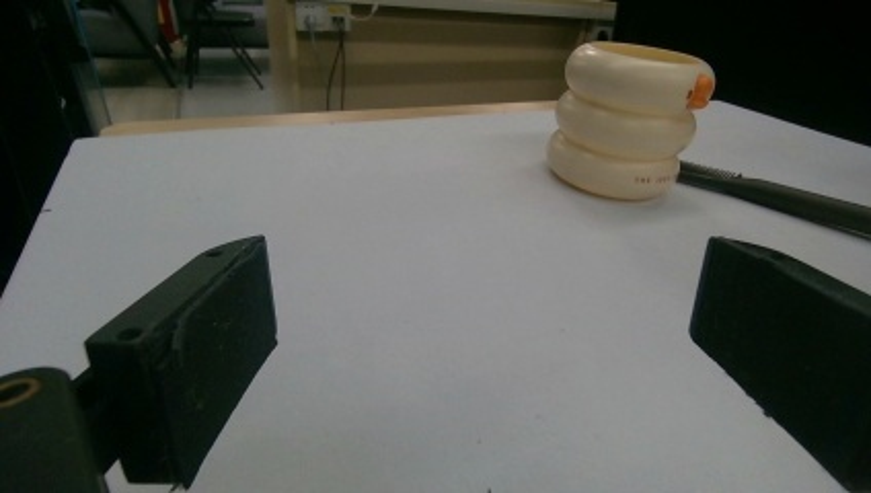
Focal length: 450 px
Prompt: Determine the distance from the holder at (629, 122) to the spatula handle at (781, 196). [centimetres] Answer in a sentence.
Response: distance from the holder to the spatula handle is roughly 15 cm

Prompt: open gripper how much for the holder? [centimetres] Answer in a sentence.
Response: From the image, the width of the holder is estimated at 9 cm.

